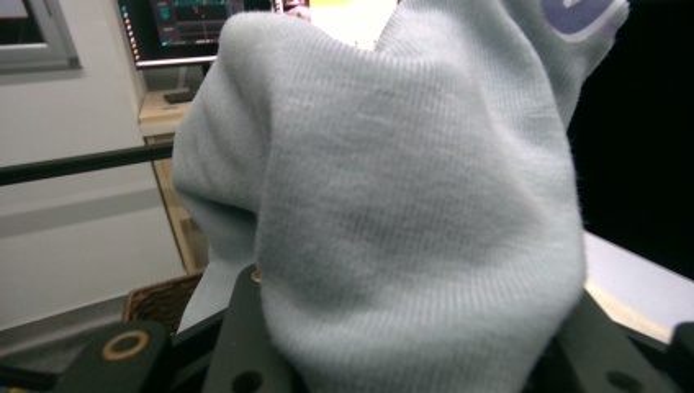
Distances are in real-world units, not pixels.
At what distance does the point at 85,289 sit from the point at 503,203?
5.353 feet

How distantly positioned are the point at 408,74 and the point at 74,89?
1.475 m

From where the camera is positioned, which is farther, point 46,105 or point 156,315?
point 46,105

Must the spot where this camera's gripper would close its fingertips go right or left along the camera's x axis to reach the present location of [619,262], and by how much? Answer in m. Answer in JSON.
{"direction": "right", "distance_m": 0.433}

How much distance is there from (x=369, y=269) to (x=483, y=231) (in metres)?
0.021

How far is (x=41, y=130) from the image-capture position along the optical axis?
3.801 feet

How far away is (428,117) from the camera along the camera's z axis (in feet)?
0.199

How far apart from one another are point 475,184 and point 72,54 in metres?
1.480

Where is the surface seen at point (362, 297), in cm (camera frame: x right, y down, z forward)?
(0.3, 1.7, 6.1)

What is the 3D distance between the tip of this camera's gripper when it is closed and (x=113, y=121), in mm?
1428

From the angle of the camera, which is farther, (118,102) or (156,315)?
(118,102)

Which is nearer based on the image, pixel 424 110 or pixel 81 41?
pixel 424 110

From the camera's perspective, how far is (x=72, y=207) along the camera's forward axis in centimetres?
120.6

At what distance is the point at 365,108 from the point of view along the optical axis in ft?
0.200

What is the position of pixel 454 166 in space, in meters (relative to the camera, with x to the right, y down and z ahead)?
(0.018, -0.005, 0.061)

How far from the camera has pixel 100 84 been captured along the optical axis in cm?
119.9

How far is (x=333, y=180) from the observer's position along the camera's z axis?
0.061m

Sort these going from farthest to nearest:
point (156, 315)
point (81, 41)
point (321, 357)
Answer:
point (81, 41) → point (156, 315) → point (321, 357)

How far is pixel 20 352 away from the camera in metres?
1.275

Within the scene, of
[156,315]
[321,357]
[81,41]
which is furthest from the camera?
[81,41]

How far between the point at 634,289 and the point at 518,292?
2.010 feet

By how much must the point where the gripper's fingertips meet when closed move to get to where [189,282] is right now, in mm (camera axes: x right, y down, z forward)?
(-188, 89, 286)

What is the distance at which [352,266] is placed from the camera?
0.061m

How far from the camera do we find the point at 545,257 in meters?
0.062

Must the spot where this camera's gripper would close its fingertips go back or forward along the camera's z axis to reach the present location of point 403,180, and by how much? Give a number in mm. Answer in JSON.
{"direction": "back", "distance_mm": 53}

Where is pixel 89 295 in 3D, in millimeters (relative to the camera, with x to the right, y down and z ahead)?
(-966, 369, 1318)
